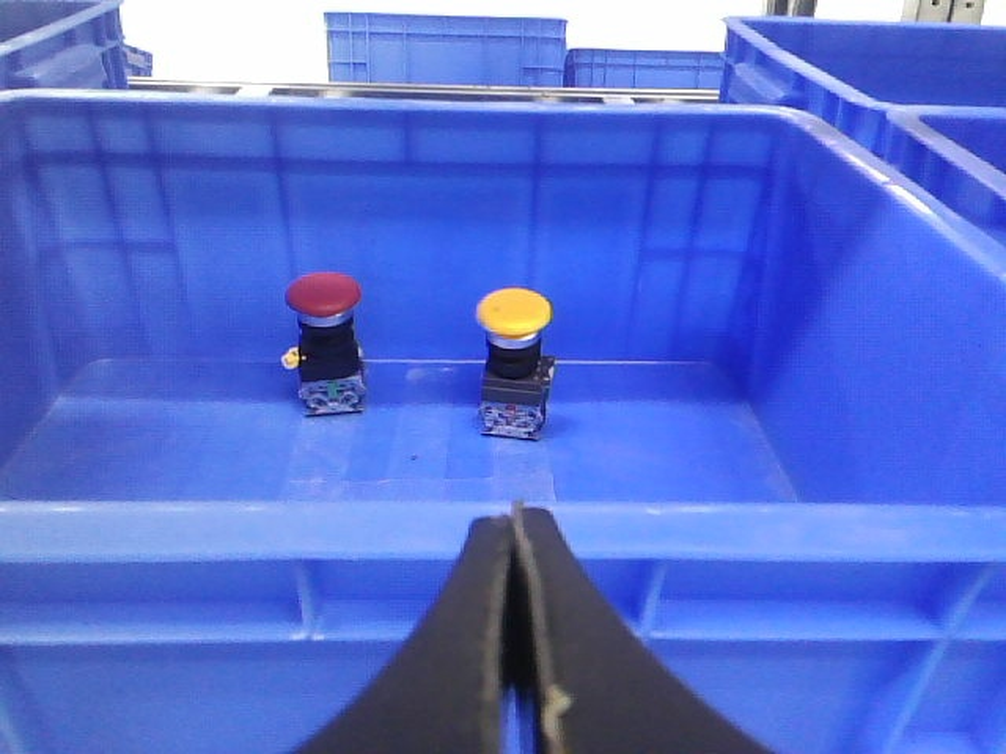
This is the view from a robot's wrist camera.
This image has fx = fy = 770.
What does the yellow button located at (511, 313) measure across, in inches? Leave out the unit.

1.5

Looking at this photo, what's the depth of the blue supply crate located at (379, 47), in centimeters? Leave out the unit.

138.8

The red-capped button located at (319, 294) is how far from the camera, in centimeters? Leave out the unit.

40.4

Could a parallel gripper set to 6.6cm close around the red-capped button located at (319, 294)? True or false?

True

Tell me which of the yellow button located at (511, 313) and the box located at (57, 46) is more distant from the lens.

box

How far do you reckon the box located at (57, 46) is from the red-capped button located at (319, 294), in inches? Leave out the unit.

13.0

